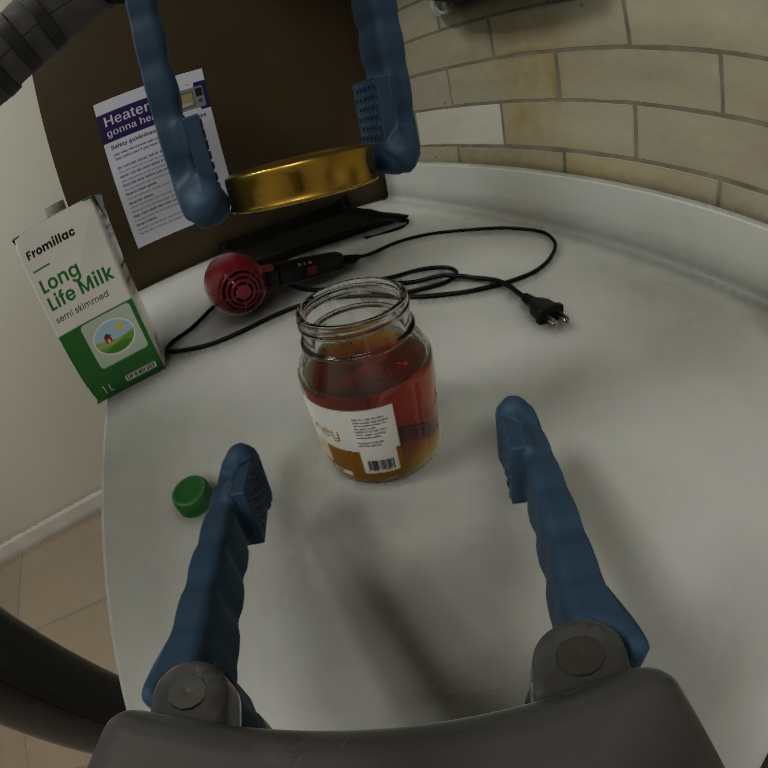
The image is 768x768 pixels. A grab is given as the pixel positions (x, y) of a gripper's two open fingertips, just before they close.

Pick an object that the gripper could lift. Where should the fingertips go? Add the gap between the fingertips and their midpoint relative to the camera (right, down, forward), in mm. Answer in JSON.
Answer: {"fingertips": [[289, 406], [421, 320]], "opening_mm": 87, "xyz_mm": [-11, -12, 195]}

